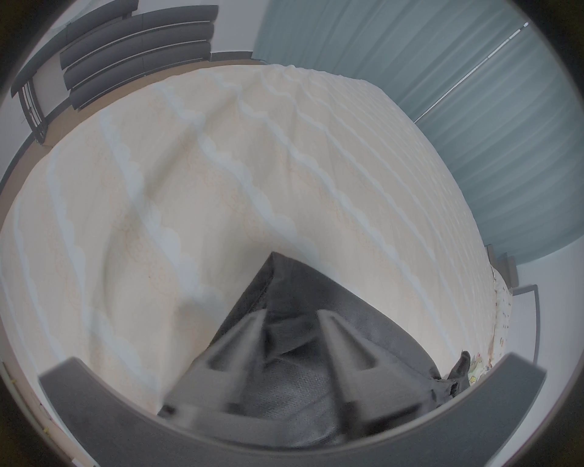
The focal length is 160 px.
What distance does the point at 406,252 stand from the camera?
178mm

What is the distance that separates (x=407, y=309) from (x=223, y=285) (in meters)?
0.20

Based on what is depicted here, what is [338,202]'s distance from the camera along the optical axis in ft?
0.52

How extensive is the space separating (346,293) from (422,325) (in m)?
0.16

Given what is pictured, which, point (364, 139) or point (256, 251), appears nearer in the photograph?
point (256, 251)

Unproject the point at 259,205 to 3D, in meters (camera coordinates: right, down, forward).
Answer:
(-0.025, -0.022, 0.123)

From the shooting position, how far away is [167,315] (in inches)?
2.96

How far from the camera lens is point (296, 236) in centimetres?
12.7

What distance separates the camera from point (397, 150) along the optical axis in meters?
0.29

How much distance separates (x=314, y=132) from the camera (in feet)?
0.61

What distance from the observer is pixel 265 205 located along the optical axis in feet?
0.41

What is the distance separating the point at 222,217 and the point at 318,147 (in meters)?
0.14

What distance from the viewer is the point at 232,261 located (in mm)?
102

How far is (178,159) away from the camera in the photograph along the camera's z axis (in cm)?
10.6

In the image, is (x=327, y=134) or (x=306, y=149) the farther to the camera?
(x=327, y=134)

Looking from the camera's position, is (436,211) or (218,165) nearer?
(218,165)

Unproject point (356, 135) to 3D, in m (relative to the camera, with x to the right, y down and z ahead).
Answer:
(0.112, -0.168, 0.233)

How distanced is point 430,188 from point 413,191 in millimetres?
130

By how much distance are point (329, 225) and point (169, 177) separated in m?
0.14

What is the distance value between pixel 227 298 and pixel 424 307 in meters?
0.24

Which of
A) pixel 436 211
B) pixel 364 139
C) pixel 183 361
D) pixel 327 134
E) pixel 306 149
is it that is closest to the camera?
pixel 183 361

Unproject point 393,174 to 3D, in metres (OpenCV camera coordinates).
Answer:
(0.179, -0.103, 0.236)

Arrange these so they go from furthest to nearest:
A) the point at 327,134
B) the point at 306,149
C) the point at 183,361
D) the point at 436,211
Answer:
1. the point at 436,211
2. the point at 327,134
3. the point at 306,149
4. the point at 183,361
